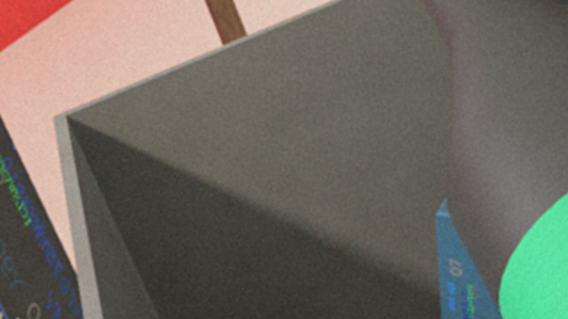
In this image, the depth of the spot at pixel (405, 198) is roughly 578 millimeters.
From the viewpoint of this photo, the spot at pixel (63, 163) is 499 millimeters away.
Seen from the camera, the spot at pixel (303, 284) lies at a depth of 582 millimeters.
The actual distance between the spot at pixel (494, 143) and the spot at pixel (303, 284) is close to 214 millimeters.
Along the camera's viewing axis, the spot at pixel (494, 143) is 379 millimeters out.
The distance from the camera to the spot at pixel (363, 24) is 552 millimeters.
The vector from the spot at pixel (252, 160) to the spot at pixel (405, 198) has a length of 61 millimeters.
